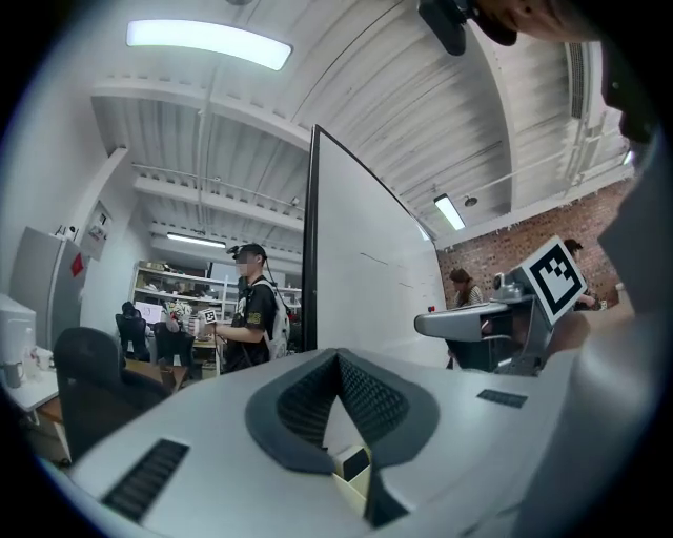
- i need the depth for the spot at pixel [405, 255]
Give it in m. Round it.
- 0.57 m.
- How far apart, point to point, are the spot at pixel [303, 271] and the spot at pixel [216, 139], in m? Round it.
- 2.21 m.
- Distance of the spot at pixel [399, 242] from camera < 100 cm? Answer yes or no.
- Yes.
